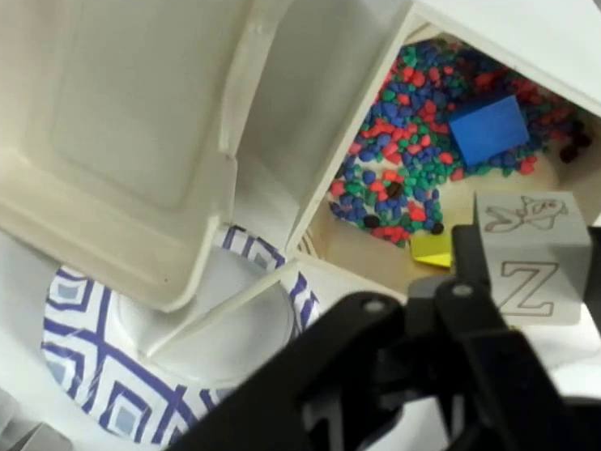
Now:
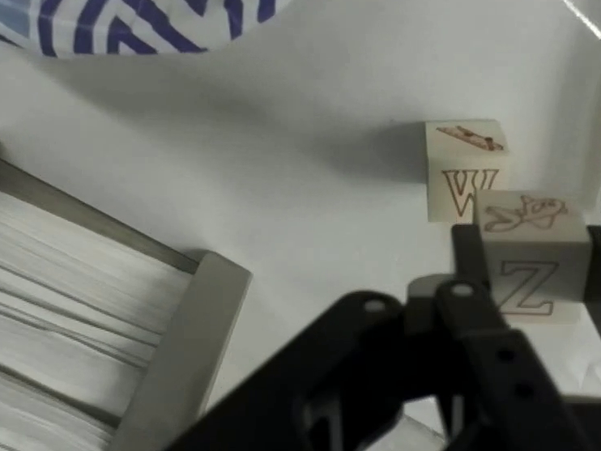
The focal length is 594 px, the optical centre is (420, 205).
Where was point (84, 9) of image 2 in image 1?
[161, 422]
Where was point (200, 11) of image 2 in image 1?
hidden
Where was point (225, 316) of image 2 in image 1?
out of view
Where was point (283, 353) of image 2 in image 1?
on the gripper
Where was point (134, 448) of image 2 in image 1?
out of view
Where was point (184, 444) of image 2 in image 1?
on the gripper
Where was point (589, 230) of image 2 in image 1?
on the gripper
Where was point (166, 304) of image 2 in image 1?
out of view
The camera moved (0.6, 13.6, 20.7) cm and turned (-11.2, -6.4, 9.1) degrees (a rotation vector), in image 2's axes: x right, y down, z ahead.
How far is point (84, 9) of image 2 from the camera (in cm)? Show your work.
Same point in image 1: (161, 422)
Lens distortion: small
With the camera's turn undone = (161, 422) rotated by (11.2, 6.4, -9.1) degrees = (273, 322)
Shift in y = 322 − 9 = 313 px
Pixels from centre = 322 − 205 = 117 px
Depth = (focal length × move down − pixels from centre × move ahead) / shift = (594 × 13.6 − 117 × 20.7) / 313 = (8078.4 − 2421.9) / 313 = 5656.5 / 313 = 18.1 cm
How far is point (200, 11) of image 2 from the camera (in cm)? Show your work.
Same point in image 1: hidden, so can't triangulate
Estimated depth ≈ 17.8 cm
